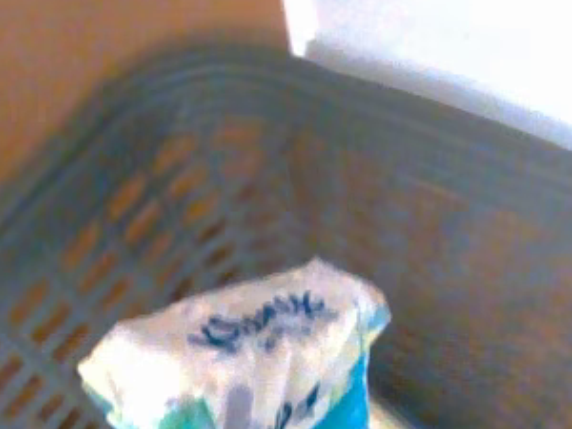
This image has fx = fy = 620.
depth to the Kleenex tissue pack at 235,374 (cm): 8.1
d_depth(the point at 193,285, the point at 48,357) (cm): 8.2
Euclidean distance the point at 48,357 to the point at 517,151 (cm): 24.3
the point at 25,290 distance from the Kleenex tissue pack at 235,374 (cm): 23.6
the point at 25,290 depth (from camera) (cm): 28.5
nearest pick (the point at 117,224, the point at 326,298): point at 326,298
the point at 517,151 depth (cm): 24.4
